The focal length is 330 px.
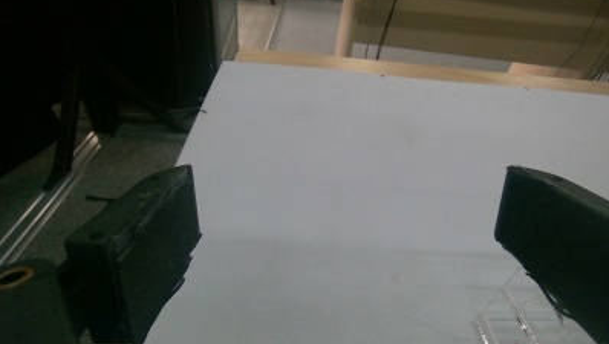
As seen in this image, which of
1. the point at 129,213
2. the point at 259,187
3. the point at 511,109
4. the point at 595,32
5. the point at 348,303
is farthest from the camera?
the point at 595,32

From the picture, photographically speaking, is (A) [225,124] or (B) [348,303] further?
(A) [225,124]

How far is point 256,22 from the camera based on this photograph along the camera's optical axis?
2.755 m

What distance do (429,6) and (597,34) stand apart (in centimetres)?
74.7

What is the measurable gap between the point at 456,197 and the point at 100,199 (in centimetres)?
114.1

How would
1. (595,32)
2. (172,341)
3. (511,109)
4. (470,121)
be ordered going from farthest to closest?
1. (595,32)
2. (511,109)
3. (470,121)
4. (172,341)

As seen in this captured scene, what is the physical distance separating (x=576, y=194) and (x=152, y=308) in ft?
0.320

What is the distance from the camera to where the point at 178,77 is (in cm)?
138.0

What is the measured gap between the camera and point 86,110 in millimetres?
1330

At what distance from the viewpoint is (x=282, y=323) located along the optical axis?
0.171 metres

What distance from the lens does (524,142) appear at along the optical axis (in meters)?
0.331

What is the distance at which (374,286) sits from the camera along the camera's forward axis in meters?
0.191

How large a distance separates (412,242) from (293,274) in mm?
83

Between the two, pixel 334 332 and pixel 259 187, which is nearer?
pixel 334 332

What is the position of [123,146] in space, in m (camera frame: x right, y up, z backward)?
(-0.728, 0.104, -1.340)

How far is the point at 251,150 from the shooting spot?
0.910ft

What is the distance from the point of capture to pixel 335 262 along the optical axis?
202 mm

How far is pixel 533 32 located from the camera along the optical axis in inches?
56.35

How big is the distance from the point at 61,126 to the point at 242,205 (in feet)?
4.079

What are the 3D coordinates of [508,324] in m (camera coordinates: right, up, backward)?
(0.112, -0.084, -0.177)

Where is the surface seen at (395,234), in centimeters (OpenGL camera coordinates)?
(6.2, -4.2, -22.2)

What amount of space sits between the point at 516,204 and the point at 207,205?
18.5 centimetres

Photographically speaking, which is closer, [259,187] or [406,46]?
[259,187]
